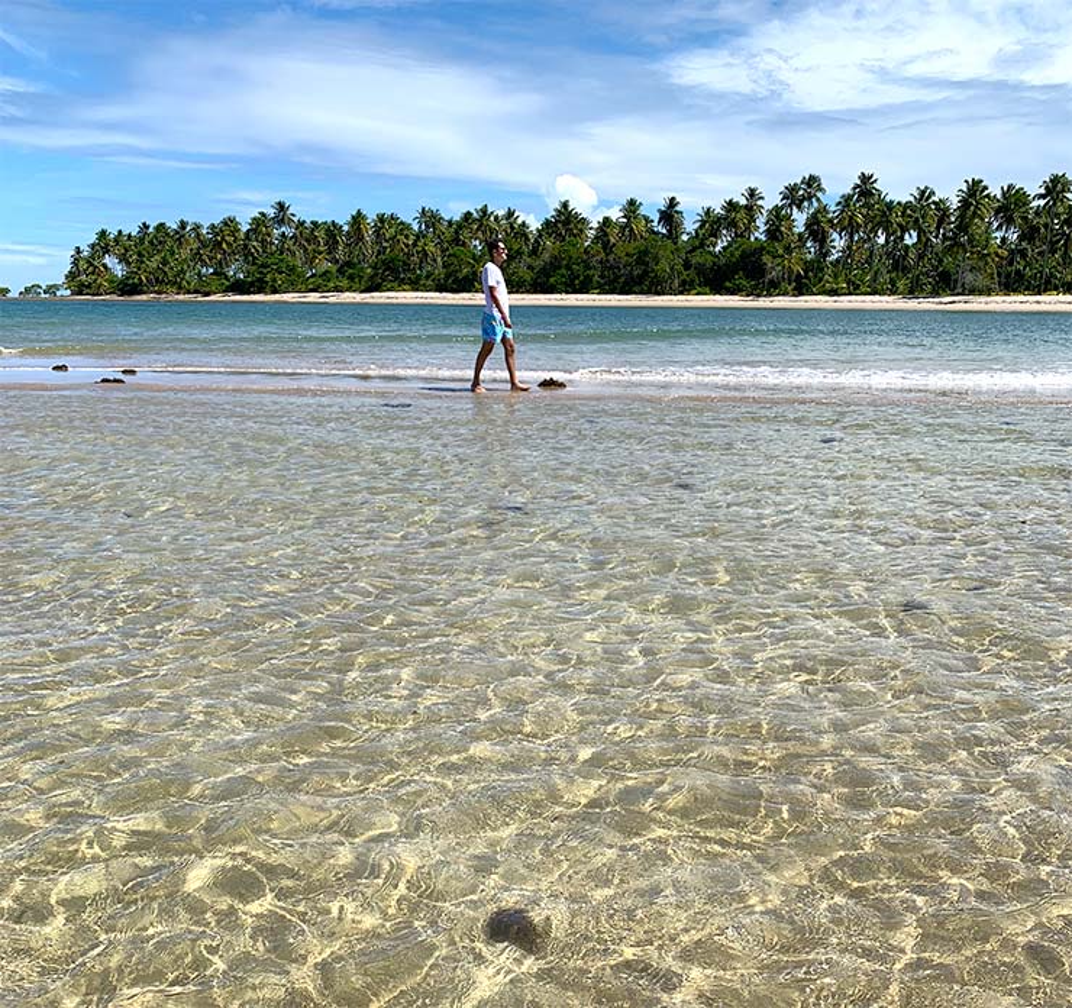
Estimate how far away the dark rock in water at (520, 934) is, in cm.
298.2
